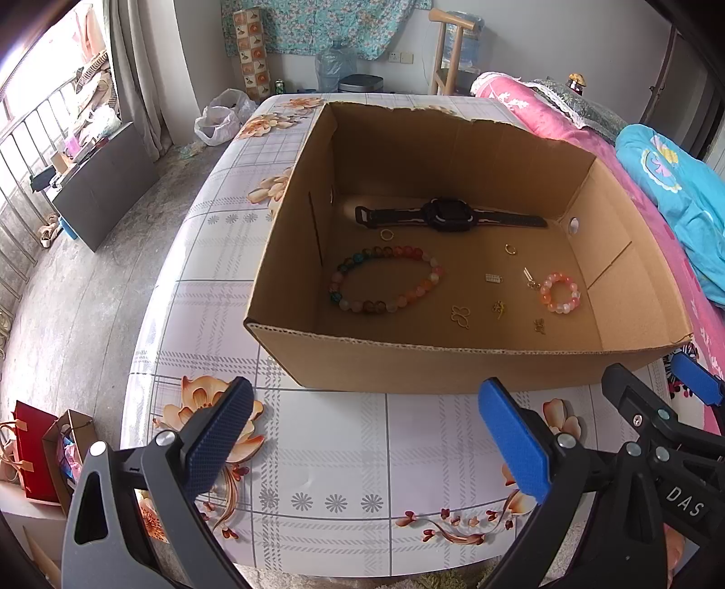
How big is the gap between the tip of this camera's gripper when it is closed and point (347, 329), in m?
0.087

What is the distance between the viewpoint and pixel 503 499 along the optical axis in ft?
0.500

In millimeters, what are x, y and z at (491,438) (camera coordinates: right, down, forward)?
(97, 101, 177)

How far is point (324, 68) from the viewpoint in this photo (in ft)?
4.158

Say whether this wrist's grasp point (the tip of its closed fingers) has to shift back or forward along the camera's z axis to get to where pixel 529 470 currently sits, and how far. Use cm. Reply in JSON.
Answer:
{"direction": "back", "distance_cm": 7.1}

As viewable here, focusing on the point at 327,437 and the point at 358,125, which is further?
the point at 358,125

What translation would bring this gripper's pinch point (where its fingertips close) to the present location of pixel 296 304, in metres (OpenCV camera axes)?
(-0.040, -0.035, 0.034)

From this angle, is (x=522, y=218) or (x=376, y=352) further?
(x=522, y=218)

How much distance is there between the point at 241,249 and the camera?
0.257 m

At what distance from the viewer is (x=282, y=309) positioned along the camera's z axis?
0.136m

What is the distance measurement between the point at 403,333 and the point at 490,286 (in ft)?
0.314

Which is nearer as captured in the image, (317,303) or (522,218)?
(317,303)

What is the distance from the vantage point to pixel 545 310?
0.225 meters

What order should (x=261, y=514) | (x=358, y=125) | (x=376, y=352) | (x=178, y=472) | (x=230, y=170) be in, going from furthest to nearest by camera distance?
(x=230, y=170)
(x=358, y=125)
(x=261, y=514)
(x=376, y=352)
(x=178, y=472)

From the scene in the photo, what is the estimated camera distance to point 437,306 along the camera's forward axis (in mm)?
226

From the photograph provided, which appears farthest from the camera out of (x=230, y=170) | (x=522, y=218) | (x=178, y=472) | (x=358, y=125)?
(x=230, y=170)

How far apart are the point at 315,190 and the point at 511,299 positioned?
19.3 centimetres

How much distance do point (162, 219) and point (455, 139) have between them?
1.211 metres

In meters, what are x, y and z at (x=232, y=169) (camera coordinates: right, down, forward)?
(-0.184, -0.192, 0.328)

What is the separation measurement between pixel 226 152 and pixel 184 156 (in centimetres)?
130.5

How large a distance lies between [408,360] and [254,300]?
6.6cm

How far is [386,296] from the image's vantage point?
9.05 inches

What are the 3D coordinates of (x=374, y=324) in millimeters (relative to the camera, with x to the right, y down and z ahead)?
(9, 15, 218)

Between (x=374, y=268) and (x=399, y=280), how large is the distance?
1.00 inches

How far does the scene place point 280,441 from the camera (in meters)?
0.177

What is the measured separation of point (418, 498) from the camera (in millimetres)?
158

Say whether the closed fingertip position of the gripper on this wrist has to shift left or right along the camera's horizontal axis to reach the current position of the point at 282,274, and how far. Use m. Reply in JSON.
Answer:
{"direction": "left", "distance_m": 0.040}
